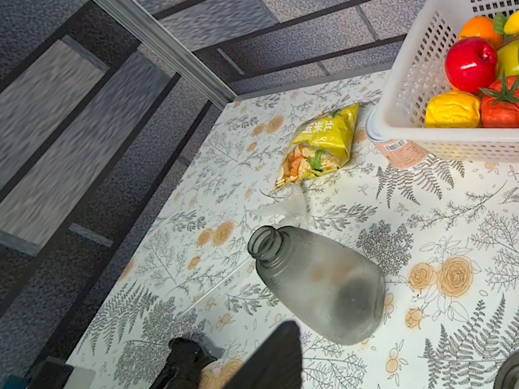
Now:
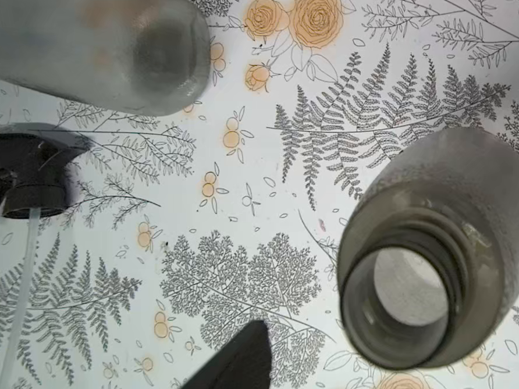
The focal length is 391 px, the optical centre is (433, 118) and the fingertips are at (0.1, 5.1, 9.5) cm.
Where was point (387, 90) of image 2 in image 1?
[504, 328]
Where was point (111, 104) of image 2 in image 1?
[326, 332]
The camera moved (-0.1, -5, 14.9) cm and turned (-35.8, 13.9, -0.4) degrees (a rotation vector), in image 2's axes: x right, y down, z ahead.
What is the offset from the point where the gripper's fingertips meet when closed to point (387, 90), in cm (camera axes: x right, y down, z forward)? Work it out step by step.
In image 1: (504, 328)
Lens distortion: small, but non-square pixels can throw off triangulation
Depth by eye ≈ 25.2 cm
Right of the camera = (x − centre x) × depth ÷ focal length = (387 − 433) × 25.2 ÷ 391 = -3.0 cm
Down from the camera = (y − centre y) × depth ÷ focal length = (90 − 118) × 25.2 ÷ 391 = -1.8 cm
Offset = (right, down, depth) − fingertips = (-3.0, -1.8, 25.2) − (0.1, 5.1, 9.5) = (-3.1, -6.9, 15.7) cm
Between the fingers? no
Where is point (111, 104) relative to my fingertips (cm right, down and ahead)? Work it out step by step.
In image 1: (326, 332)
Lens distortion: small
With the camera's turn undone = (326, 332) rotated by (35.8, -13.9, 0.4) degrees = (233, 74)
Disparity in x = 233 − 111 = 122 px
Pixels from centre = 233 − 433 = -200 px
Depth = (focal length × move right − pixels from centre × move ahead) ÷ disparity = (391 × (-0.1) − (-200) × 14.9) ÷ 122 = (-39.1 − (-2980)) ÷ 122 = 2940.9 ÷ 122 = 24.1 cm
Right of the camera ≈ -20.0 cm
Down from the camera ≈ -0.8 cm
Offset = (right, down, depth) − fingertips = (-20.0, -0.8, 24.1) − (0.1, 5.1, 9.5) = (-20.1, -5.9, 14.6) cm
Between the fingers? no
